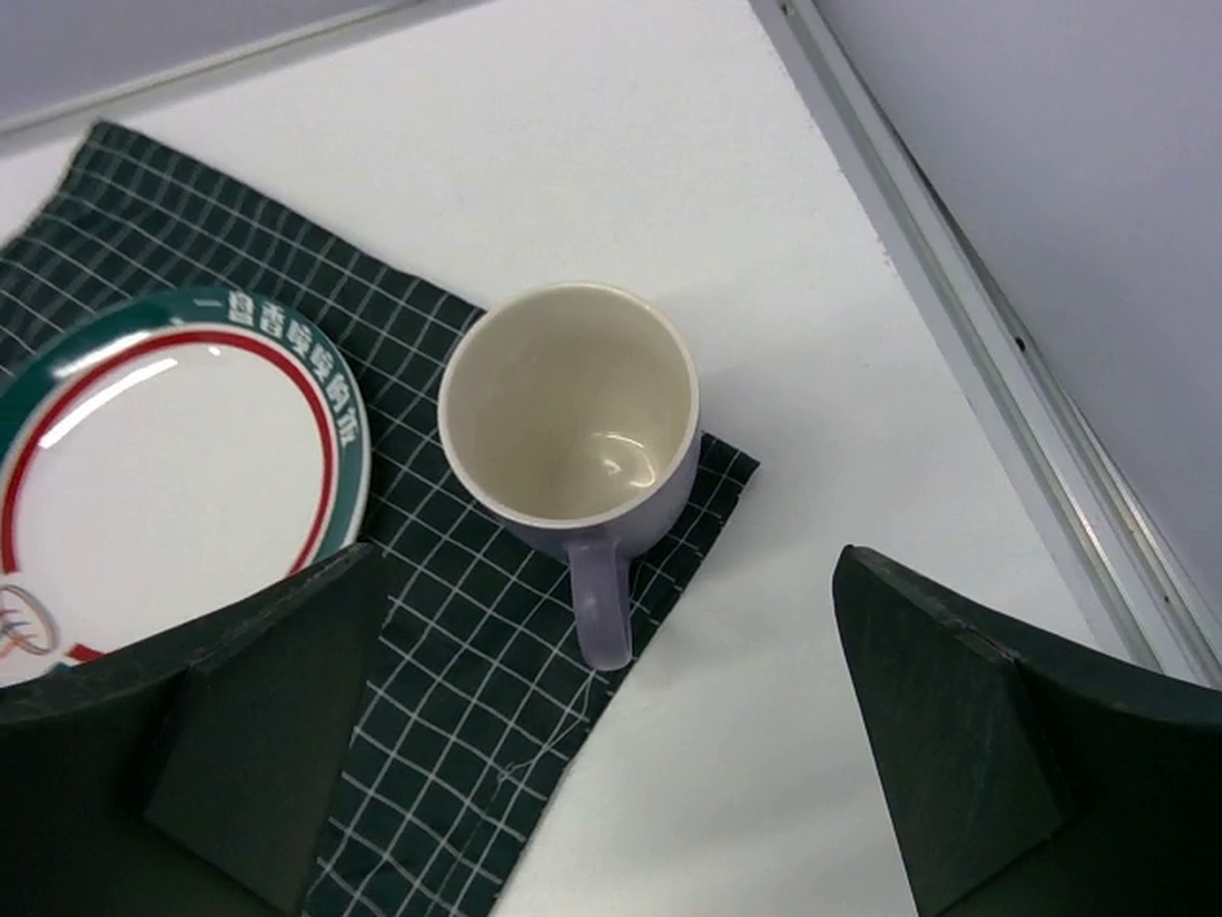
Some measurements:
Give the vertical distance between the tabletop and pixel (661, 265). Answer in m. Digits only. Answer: 0.000
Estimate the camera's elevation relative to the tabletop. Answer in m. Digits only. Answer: 0.307
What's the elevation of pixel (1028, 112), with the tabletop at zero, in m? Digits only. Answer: 0.037
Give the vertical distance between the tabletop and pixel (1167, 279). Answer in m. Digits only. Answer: 0.044
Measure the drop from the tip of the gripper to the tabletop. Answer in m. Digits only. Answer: 0.161
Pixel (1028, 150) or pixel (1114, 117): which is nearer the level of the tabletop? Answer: pixel (1028, 150)
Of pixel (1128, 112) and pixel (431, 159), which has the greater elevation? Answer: pixel (1128, 112)
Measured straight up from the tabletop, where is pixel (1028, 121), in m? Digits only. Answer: 0.034
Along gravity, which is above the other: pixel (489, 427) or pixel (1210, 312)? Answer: pixel (489, 427)
